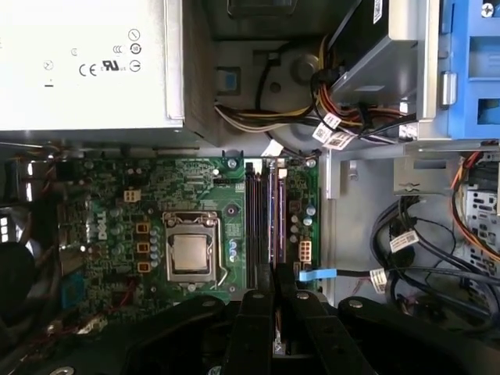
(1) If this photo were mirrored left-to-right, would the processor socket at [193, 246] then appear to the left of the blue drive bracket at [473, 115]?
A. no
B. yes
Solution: A
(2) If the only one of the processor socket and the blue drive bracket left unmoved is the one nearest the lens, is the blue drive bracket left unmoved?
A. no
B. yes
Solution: B
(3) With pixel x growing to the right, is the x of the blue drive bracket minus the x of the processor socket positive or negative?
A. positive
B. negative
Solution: A
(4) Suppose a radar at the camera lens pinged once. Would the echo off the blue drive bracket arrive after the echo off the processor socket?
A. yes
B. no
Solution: B
